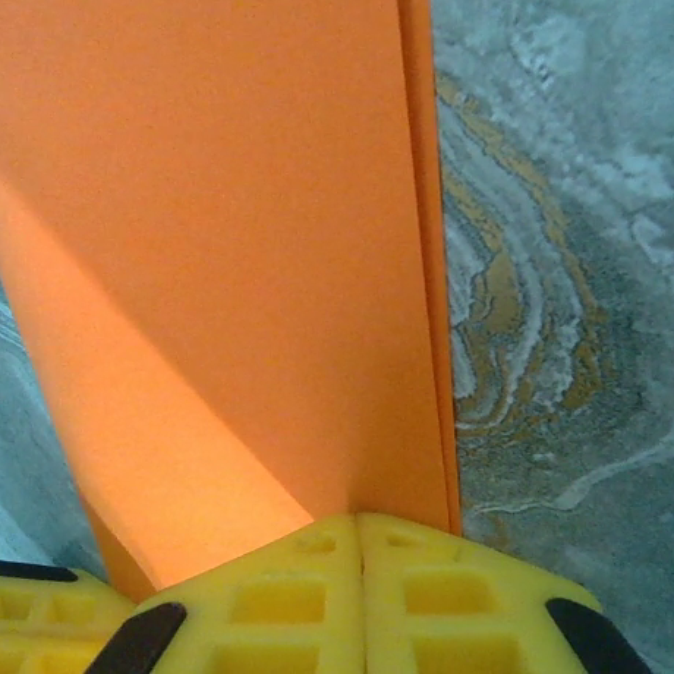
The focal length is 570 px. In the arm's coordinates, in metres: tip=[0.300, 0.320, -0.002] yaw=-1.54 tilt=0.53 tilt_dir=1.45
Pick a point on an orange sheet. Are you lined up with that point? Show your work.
Orange sheet: pixel (200, 157)
Spot straight below the gripper: (368, 539)
Offset right in the image ≈ -0.024 m
Offset up in the image ≈ 0.060 m
Image right, in the arm's axes = (cos(yaw), sin(yaw)) = (cos(-1.54), sin(-1.54)) = (0.031, -1.000)
Image up, in the arm's axes = (-sin(yaw), cos(yaw)) = (1.000, 0.031)
Move = offset right × image right + offset up × image up = -0.024 × (0.031, -1.000) + 0.060 × (1.000, 0.031) = (0.059, 0.026) m
Goal = tip + move = (0.300, 0.320) + (0.059, 0.026) = (0.359, 0.346) m
Length of the move = √(0.059² + 0.026²) = 0.064 m
Lined up (within 0.02 m)? 0.064 ≥ 0.02, so no
